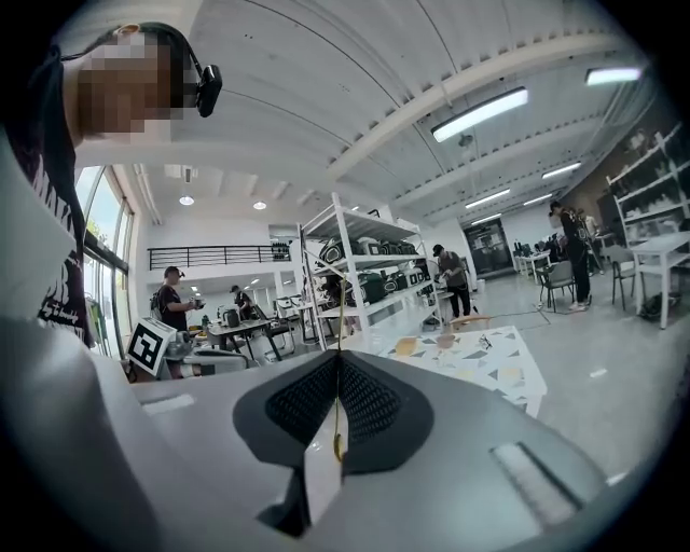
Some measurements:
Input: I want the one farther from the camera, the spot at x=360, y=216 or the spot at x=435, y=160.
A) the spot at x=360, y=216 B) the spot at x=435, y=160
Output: B
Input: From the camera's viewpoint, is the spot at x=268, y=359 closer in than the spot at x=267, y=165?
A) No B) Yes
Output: A
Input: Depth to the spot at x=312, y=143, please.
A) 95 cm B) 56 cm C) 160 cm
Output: C
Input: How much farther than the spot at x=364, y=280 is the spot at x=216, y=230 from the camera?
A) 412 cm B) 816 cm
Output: A
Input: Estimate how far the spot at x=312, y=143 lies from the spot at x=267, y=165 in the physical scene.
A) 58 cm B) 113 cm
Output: A
